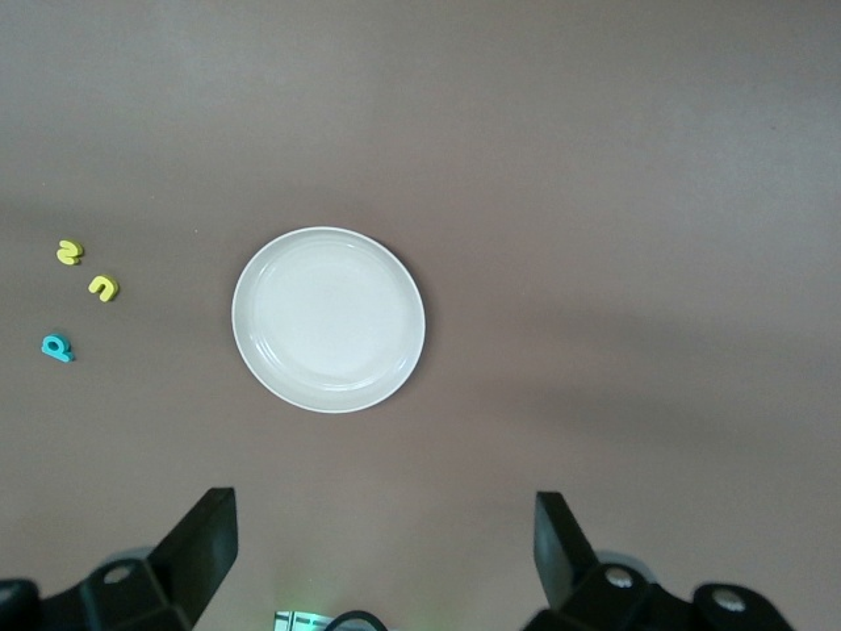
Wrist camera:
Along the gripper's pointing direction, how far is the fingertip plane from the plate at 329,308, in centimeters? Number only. 37.7
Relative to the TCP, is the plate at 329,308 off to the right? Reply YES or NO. NO
